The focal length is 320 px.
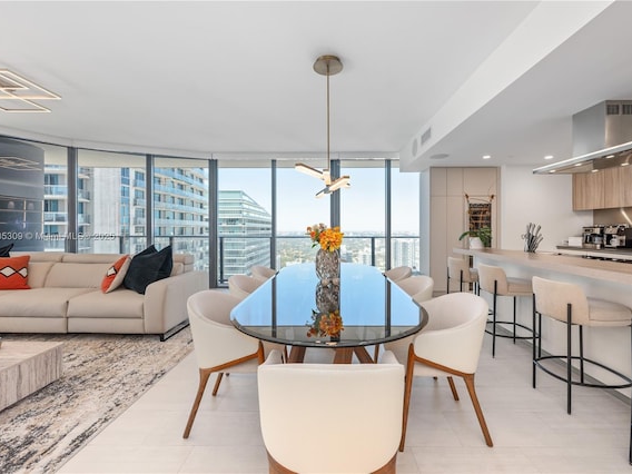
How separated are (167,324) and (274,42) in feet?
9.24

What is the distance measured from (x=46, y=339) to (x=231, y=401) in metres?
2.47

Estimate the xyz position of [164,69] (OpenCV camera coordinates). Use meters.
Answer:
(-1.34, -1.49, 2.93)

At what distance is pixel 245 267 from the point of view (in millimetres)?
6363

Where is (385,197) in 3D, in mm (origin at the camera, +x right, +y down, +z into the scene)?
(1307, -738, 6000)

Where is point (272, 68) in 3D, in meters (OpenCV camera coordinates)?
(-0.38, -1.47, 2.84)

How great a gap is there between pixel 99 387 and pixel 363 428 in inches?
88.9

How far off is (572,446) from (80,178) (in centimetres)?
692

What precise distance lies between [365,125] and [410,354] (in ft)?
11.2

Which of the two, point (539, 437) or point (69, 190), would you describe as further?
point (69, 190)

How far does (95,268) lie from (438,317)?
12.9ft

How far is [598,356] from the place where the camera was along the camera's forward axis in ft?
7.39

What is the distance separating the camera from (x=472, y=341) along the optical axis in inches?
65.1

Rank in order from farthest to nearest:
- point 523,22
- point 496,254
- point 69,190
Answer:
1. point 69,190
2. point 496,254
3. point 523,22

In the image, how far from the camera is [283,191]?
20.1ft

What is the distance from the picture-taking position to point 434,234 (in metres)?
5.43

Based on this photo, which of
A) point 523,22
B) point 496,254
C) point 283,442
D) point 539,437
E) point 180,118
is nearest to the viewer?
point 283,442

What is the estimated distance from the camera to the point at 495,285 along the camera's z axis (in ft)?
9.46

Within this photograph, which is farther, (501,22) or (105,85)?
(105,85)

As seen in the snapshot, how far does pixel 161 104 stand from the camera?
3775 mm

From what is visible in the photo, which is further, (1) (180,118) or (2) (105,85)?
(1) (180,118)

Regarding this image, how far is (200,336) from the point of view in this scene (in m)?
1.76

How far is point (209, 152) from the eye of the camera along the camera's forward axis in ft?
19.7
